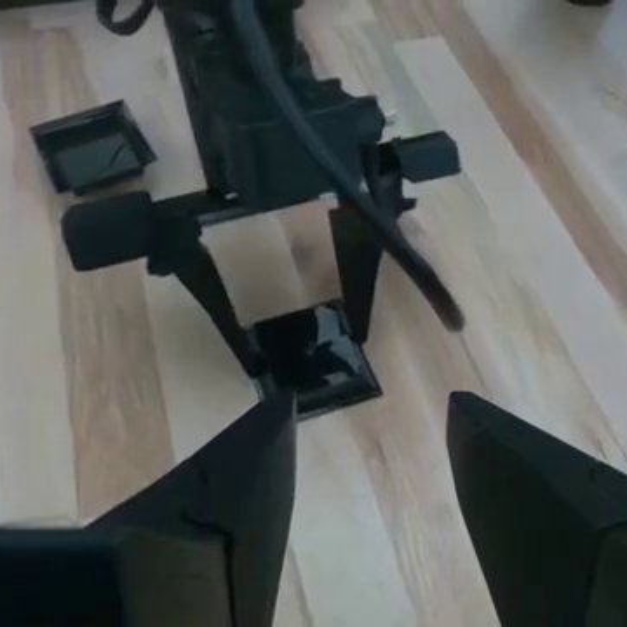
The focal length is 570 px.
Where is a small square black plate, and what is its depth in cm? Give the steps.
Pixel: (96, 154)
Opposite edges: (45, 164), (139, 132)
Size in the image = sqrt((139 - 45)^2 + (164 - 132)^2) = 99 px
Physical size: about 6.2 cm
Depth = focal length * physical size / size in the image = 570 * 6.2 / 99 = 35.7 cm
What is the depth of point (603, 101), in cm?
41.0
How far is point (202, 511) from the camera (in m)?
0.062
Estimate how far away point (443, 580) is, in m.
0.255
